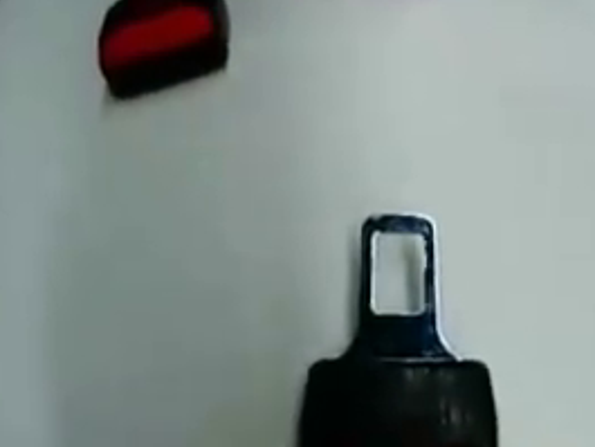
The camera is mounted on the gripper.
If you stretched a string from the surface at x=353, y=205 straight to the surface at x=270, y=441, how long would it be? I need it in m. A rough figure will do.
0.08 m
If you stretched a string from the surface at x=474, y=16 straight to the surface at x=420, y=261, how long would it be? I need it in m. A rough figure will do.
0.12 m
If you stretched a string from the surface at x=266, y=338 straight to the surface at x=355, y=331, how long would it be? I need it in m. A rough figure will do.
0.03 m
Which one is more distant from the lens: the surface at x=474, y=16 or the surface at x=270, y=441?
The surface at x=474, y=16
